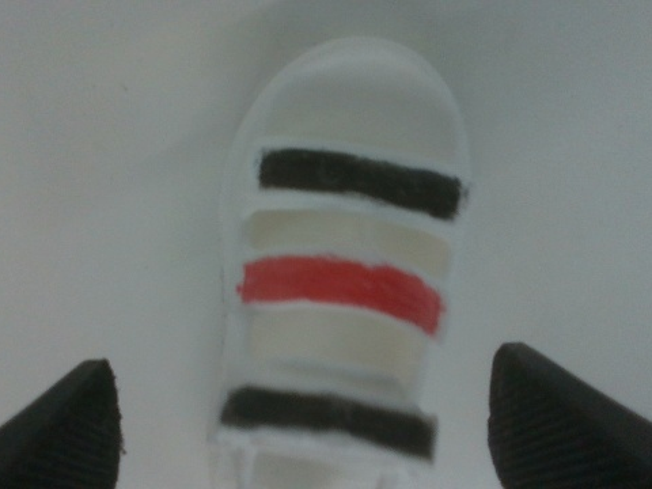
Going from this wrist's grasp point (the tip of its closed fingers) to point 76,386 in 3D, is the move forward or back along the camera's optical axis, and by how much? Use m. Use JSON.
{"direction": "back", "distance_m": 0.019}

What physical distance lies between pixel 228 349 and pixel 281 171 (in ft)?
0.110

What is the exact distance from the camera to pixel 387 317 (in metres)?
0.105

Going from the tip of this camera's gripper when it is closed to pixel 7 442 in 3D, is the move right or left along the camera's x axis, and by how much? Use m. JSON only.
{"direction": "left", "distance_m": 0.042}

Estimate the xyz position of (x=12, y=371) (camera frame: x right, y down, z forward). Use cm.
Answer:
(-8.2, 3.3, 15.7)

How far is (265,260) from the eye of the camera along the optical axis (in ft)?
0.350

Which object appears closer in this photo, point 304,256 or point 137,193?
point 304,256

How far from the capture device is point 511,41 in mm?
140

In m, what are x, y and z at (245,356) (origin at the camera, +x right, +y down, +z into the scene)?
(-0.014, 0.019, 0.105)

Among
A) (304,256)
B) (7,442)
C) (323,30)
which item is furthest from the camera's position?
(323,30)

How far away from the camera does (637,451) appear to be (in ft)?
0.268

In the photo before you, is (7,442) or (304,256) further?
(304,256)

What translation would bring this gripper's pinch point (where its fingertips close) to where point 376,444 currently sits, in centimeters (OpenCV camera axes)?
(1.1, 0.3, -1.8)

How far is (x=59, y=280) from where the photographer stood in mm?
152

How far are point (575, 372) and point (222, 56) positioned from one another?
0.374 ft

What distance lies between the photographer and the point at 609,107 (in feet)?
0.468

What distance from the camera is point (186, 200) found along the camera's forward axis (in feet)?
0.485

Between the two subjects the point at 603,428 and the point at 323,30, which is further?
the point at 323,30

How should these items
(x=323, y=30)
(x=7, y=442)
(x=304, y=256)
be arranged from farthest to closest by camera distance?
(x=323, y=30) > (x=304, y=256) > (x=7, y=442)

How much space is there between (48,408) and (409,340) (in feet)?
0.196

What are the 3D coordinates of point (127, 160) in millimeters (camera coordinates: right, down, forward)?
(-48, -20, 146)

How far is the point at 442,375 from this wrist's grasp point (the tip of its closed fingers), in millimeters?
48

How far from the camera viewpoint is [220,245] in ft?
0.489

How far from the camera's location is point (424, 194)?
111 millimetres

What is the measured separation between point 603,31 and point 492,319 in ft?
0.228

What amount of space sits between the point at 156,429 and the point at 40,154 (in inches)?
2.98
